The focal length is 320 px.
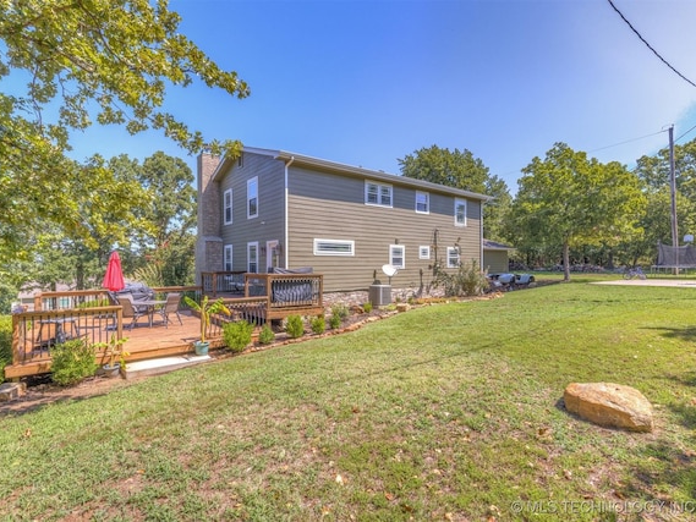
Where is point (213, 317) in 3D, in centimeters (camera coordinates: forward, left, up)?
(896, 374, -156)

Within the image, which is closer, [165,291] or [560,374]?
[560,374]

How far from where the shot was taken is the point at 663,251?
20.6 metres

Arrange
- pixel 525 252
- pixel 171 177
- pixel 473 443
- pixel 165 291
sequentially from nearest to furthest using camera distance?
pixel 473 443 < pixel 165 291 < pixel 171 177 < pixel 525 252

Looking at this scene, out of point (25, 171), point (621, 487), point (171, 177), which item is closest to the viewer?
point (621, 487)

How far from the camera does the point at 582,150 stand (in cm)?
1888

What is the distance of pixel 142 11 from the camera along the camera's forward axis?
13.7 feet

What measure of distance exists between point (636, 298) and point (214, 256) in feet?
53.0

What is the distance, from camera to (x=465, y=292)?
15337 mm

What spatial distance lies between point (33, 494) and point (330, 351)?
14.2 ft

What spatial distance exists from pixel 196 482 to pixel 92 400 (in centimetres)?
311

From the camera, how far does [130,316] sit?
832 centimetres

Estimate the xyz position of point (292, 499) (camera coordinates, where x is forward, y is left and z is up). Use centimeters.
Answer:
(250, 43, -184)

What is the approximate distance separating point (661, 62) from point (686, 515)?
8.08 meters

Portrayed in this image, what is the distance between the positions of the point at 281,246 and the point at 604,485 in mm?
9662

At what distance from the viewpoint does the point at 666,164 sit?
36.3 metres

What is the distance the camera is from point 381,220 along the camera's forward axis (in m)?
13.4

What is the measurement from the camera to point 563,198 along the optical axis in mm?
19054

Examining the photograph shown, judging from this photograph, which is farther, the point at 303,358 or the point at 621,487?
the point at 303,358

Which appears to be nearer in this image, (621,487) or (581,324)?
(621,487)

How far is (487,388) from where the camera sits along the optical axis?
418cm

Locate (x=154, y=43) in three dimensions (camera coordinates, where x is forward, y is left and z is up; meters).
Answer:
(4.47, 2.69, 3.03)

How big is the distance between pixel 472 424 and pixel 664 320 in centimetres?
665
